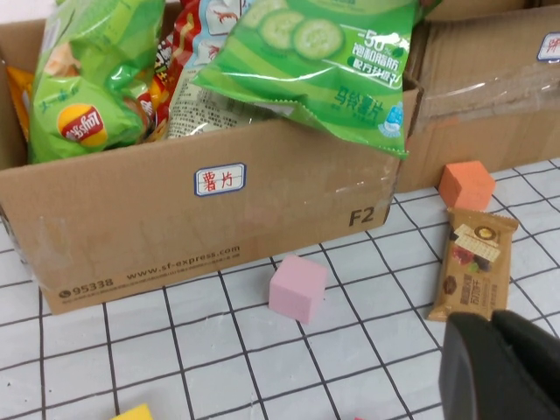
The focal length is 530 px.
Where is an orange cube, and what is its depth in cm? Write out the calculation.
Pixel: (467, 185)
Edge pixels: (440, 181), (493, 188)
Size in pixels = √((493 - 440)² + (188 - 181)²) = 53 px
True size ≈ 5.1 cm
Distance = focal length · true size / size in pixels = 530 · 5.1 / 53 = 51.0 cm
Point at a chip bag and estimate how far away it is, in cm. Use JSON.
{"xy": [92, 107], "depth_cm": 33.5}
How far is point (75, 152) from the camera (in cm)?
35.4
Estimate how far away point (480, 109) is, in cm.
49.6
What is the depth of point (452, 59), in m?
0.439
